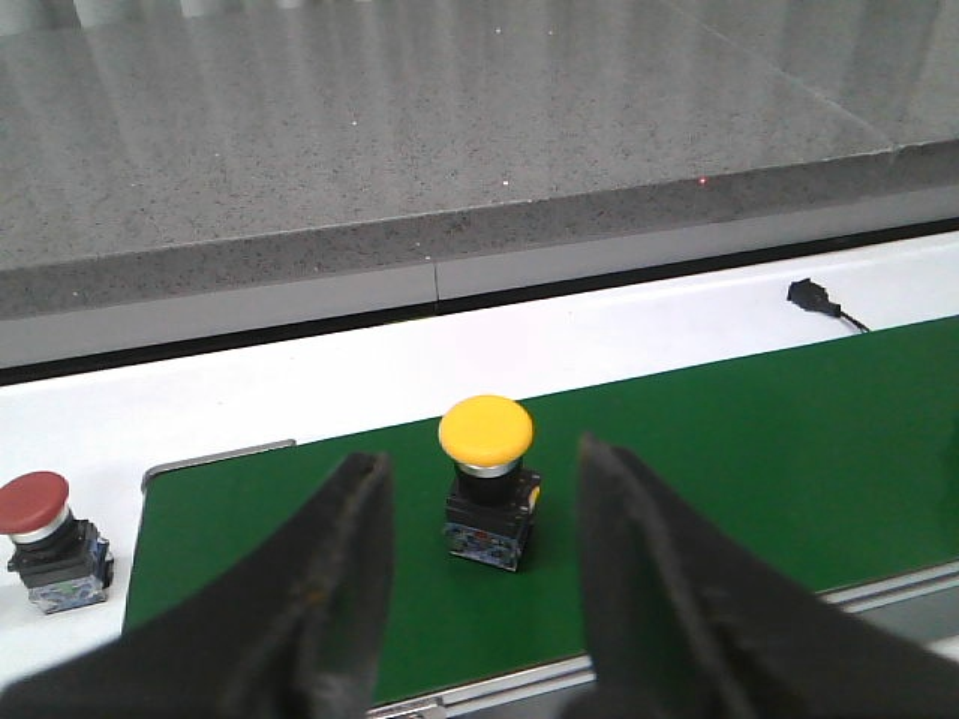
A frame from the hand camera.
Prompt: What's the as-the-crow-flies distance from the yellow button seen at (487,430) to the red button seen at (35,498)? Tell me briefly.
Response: approx 244 millimetres

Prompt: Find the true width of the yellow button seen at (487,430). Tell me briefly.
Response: Something like 38 millimetres.

